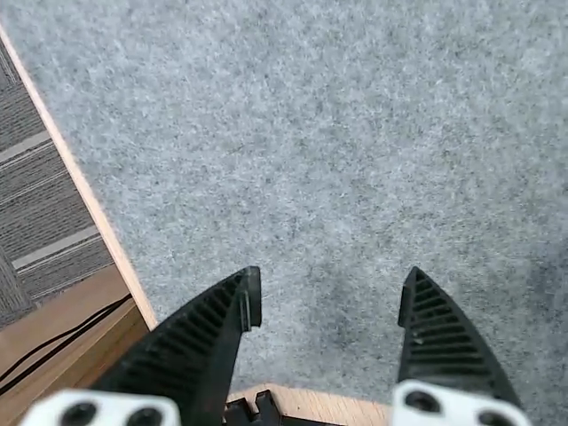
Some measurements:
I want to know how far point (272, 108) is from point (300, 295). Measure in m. 0.081
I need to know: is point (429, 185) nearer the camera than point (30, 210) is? Yes.
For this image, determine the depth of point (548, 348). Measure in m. 0.176
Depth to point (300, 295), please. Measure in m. 0.179
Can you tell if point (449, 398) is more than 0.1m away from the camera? No.
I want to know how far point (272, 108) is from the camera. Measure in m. 0.162
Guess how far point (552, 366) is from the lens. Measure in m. 0.178
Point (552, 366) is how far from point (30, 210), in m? 1.018
